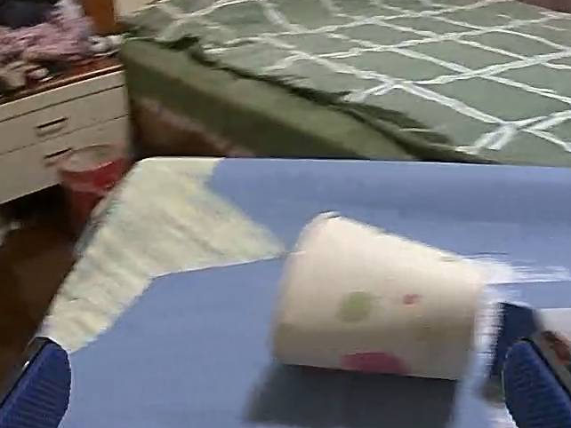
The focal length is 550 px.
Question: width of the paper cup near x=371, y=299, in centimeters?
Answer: 8.4

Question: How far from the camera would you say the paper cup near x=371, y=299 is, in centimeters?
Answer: 22.2

